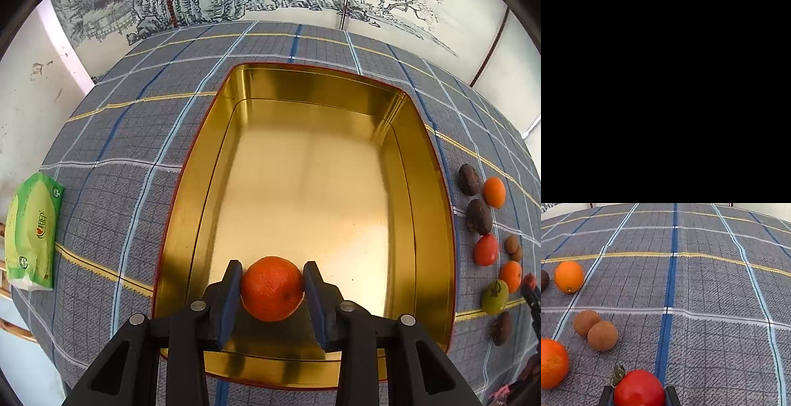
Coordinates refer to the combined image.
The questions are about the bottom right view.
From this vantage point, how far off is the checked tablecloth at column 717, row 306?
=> About 0.189 m.
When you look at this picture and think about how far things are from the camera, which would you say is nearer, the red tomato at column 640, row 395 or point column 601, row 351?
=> the red tomato at column 640, row 395
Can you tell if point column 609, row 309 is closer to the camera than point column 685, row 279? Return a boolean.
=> True
